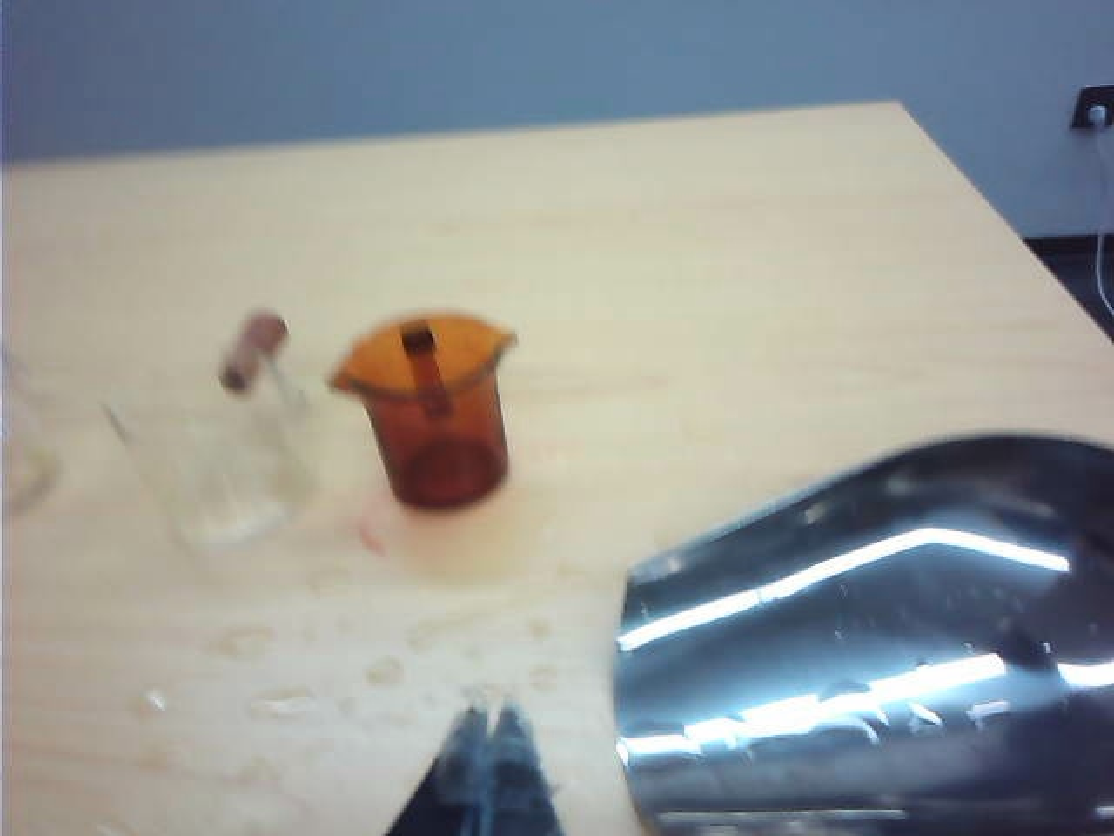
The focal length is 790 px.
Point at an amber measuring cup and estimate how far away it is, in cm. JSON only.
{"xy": [423, 401], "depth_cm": 27.8}
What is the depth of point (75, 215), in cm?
60.4
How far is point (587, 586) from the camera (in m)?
0.278
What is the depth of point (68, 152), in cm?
180.8
